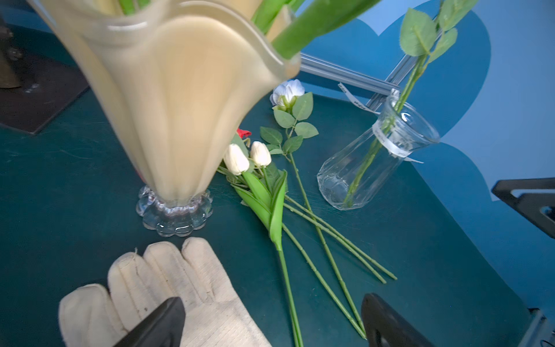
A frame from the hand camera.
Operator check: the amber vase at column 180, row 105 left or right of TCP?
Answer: left
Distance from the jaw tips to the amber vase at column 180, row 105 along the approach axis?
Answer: 4.4cm
